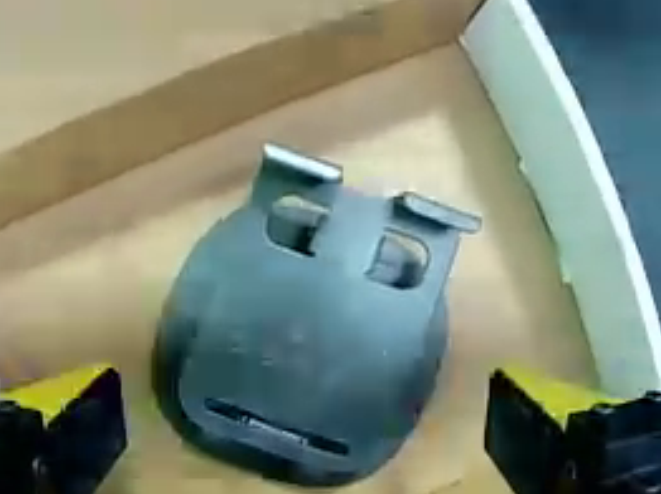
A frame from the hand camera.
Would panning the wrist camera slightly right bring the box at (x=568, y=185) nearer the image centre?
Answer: yes
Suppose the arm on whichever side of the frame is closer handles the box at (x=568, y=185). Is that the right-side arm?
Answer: yes
